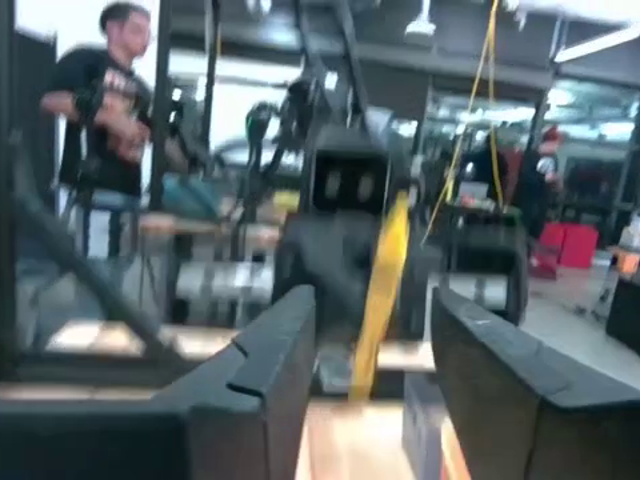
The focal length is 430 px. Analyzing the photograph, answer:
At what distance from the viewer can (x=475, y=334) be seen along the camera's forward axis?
0.078 m

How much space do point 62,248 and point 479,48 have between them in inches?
168.58

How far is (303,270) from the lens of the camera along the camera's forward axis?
0.194 meters

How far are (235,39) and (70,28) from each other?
1.024m

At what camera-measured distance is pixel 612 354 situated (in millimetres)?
2711

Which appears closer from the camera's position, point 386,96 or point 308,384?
point 308,384

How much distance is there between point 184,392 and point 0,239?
0.550 metres

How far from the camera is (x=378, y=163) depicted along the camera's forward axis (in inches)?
9.13

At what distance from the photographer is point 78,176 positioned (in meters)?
1.698

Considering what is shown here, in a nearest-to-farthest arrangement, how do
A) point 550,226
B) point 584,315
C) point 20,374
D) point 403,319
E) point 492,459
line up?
point 492,459, point 403,319, point 20,374, point 584,315, point 550,226

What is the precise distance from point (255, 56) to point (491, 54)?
2.310m

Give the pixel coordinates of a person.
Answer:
[116,92]

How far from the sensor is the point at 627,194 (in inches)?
173.08

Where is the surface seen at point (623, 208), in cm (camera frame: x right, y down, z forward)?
(324.4, -33.5, 443.9)

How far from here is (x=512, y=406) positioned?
67mm

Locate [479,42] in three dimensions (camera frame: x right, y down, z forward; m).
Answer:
(1.490, -1.849, 3.944)

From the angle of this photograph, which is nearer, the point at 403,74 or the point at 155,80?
the point at 155,80

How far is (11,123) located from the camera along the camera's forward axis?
0.480m
